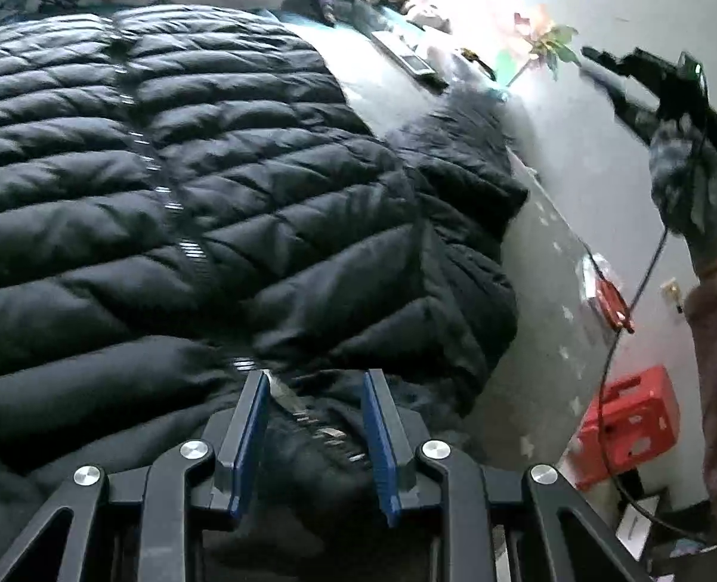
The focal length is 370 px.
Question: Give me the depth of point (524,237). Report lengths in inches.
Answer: 18.7 inches

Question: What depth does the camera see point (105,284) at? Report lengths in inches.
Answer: 6.0 inches

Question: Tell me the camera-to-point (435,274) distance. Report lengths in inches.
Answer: 10.2 inches

